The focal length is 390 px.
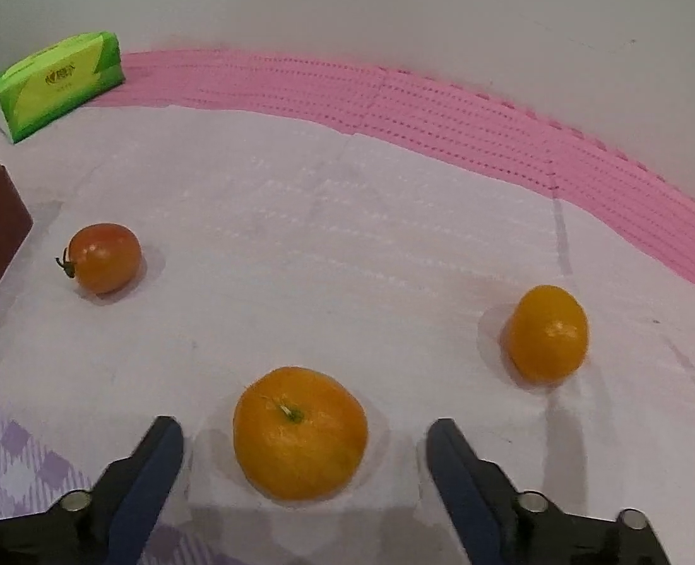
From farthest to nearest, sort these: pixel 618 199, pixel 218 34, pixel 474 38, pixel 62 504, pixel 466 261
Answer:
pixel 218 34
pixel 474 38
pixel 618 199
pixel 466 261
pixel 62 504

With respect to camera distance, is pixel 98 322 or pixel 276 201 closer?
pixel 98 322

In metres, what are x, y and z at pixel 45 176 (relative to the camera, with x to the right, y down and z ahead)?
(-0.214, -0.084, 0.211)

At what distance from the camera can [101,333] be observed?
0.460ft

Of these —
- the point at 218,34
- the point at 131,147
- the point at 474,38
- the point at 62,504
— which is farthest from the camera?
the point at 218,34

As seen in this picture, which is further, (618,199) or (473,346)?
(618,199)

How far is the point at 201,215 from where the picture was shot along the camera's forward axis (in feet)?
0.622

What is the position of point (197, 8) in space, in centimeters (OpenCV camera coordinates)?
(-15.4, -31.3, 33.2)

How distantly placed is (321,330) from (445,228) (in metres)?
0.091

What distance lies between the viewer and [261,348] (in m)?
0.145

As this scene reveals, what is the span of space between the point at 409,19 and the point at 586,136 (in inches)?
7.90

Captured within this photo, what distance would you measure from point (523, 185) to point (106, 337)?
0.257 m

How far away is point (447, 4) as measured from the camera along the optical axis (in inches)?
11.04

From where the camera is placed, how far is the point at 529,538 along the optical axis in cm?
6.0

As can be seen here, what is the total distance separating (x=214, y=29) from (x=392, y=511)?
0.459 meters

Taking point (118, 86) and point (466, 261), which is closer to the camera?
point (466, 261)

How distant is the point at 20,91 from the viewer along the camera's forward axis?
22.0 centimetres

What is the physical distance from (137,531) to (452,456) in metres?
0.081

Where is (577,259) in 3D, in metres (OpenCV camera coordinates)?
(0.134, -0.016, 0.197)

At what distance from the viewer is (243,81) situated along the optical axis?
30.9 centimetres

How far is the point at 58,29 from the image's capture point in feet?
1.178

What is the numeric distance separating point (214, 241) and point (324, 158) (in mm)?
91

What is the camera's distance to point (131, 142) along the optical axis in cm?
23.5
